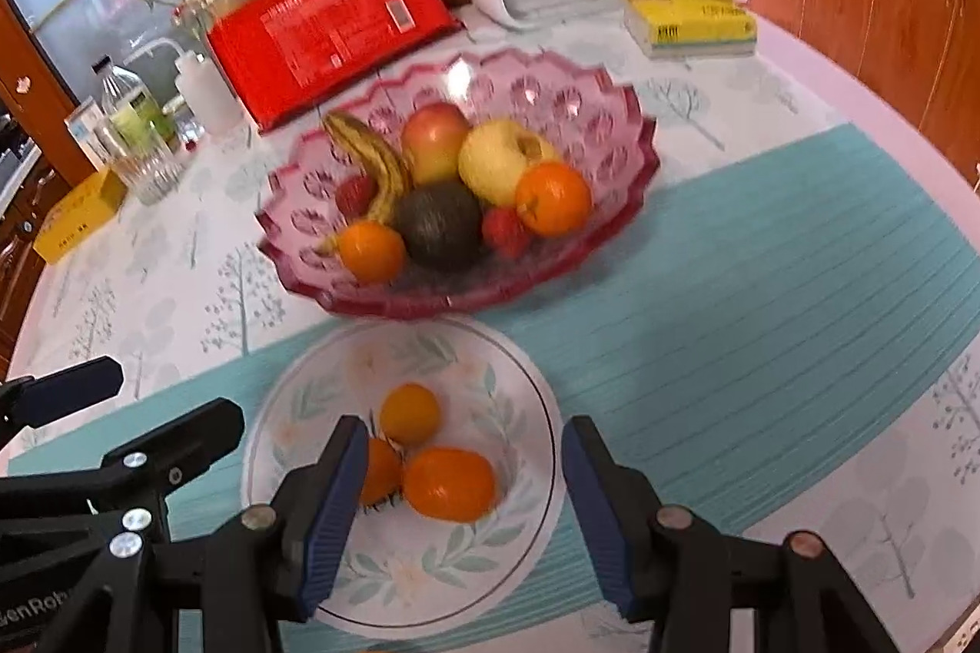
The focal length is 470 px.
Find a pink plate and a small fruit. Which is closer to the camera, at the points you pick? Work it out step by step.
Pink plate: at (592, 120), depth ≈ 32.0 cm
Small fruit: at (554, 196), depth ≈ 25.3 cm
Depths: 25.3 < 32.0
Answer: small fruit
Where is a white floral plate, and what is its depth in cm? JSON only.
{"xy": [413, 577], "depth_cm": 21.7}
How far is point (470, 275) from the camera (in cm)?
29.4
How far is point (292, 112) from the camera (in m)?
0.513
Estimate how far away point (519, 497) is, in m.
0.231
